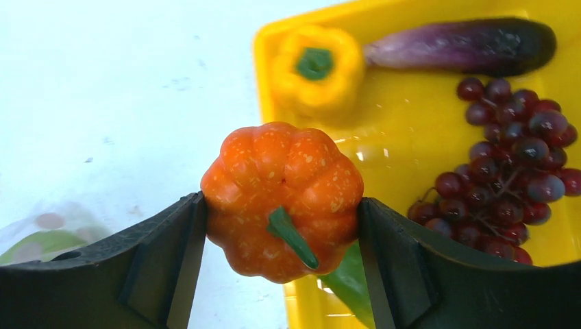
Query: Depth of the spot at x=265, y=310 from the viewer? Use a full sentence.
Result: The camera sees the spot at x=265, y=310 at a depth of 308 millimetres.
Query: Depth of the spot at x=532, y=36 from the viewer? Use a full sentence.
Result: The camera sees the spot at x=532, y=36 at a depth of 217 millimetres.
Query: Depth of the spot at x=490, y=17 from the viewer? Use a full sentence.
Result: The camera sees the spot at x=490, y=17 at a depth of 250 millimetres.
